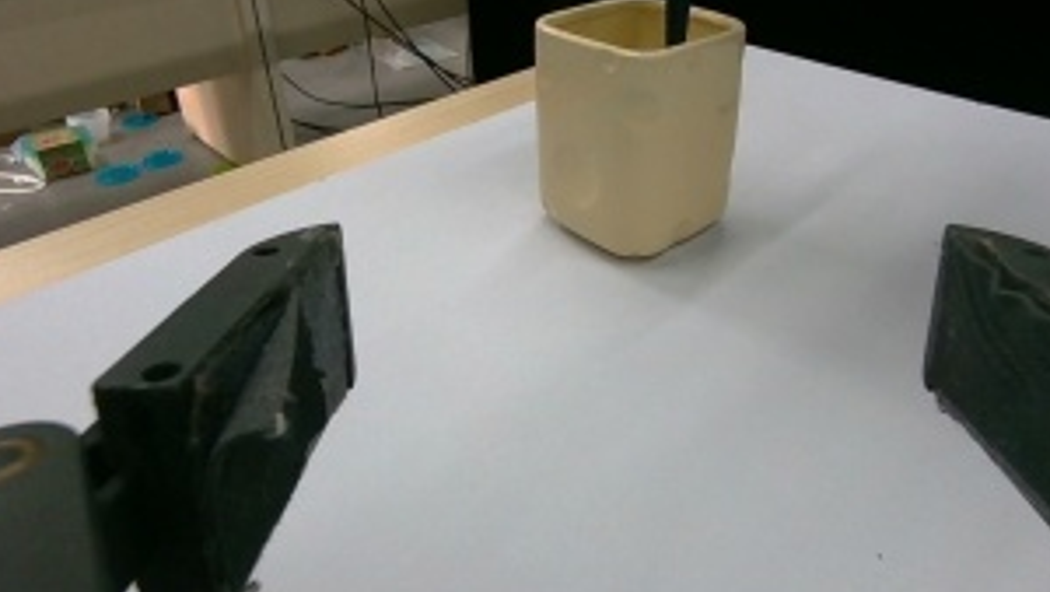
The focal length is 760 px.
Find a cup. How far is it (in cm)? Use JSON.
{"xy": [635, 99], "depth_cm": 33.7}
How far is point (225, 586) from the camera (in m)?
0.070
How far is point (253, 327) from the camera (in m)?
0.074
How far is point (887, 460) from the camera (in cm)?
27.4
